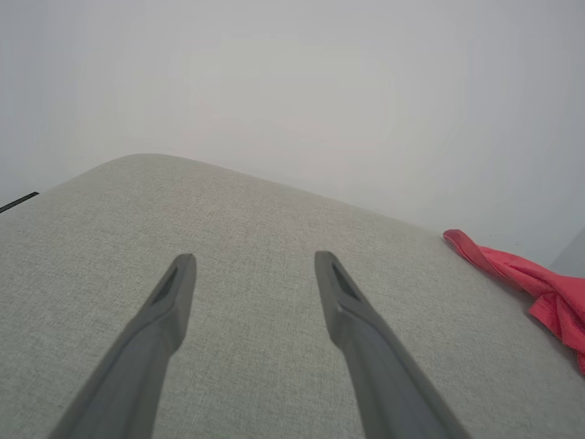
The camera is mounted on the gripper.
**Question:** Is the surface at (x=550, y=149) more than 30 centimetres from where the picture was taken? Return JSON.
**Answer:** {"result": true}

**Question:** I'd like the distance from the camera to the surface at (x=328, y=191). Answer in centimeters. Return JSON.
**Answer:** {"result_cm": 70.4}

**Question:** Need to know if the surface at (x=225, y=397) is further from the camera than the surface at (x=381, y=107). Return JSON.
**Answer:** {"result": false}

**Question:** So is the surface at (x=459, y=325) further from the camera than 60 centimetres, would you say? Return JSON.
**Answer:** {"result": false}

**Question:** Out of the surface at (x=5, y=278) and the surface at (x=118, y=214), which one is the farther away? Return JSON.
**Answer:** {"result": "surface at (x=118, y=214)"}

